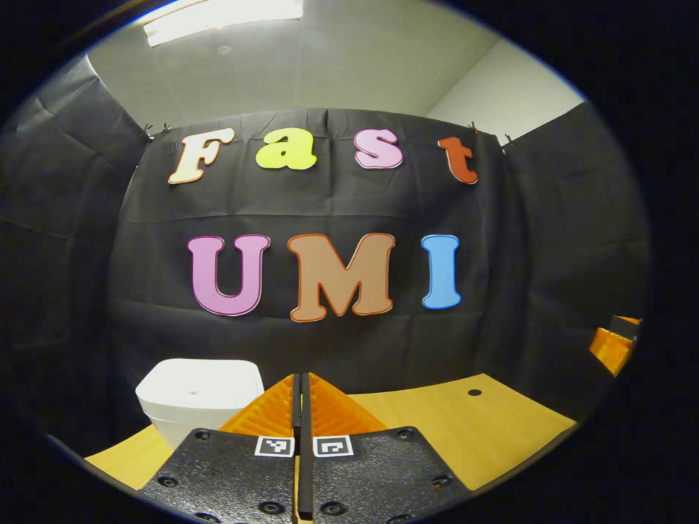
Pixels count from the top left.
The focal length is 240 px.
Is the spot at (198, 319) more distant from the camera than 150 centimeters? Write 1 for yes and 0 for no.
0
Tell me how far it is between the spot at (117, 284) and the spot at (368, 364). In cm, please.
102.9
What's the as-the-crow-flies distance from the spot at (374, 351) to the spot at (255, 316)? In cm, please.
40.5
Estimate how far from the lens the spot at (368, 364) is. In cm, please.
69.6
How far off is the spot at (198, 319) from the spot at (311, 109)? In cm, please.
105.9
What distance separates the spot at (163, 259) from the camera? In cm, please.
63.0
